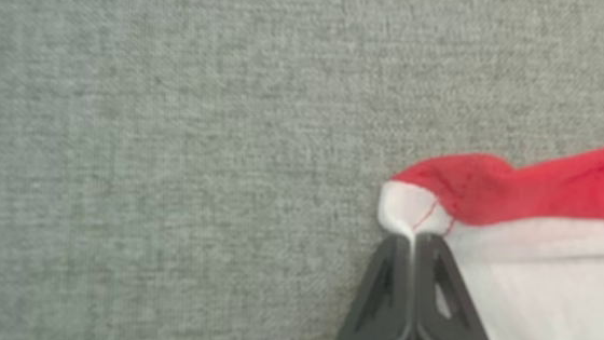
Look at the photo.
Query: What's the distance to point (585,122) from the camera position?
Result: 10.1 centimeters, roughly.
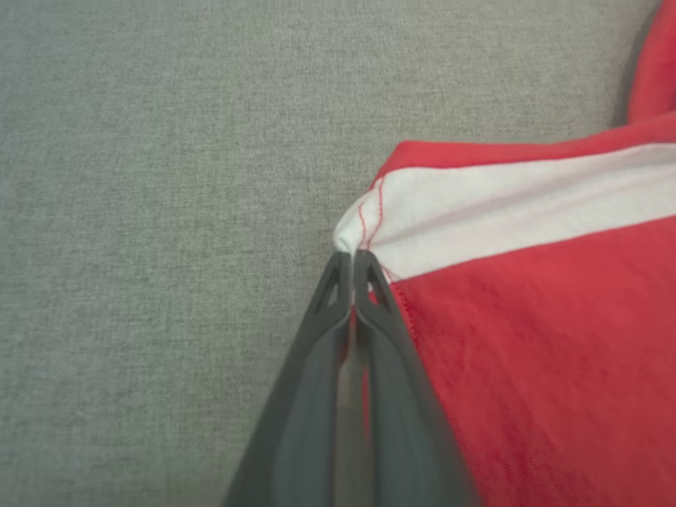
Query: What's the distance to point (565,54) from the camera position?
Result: 15.4 centimeters, roughly.
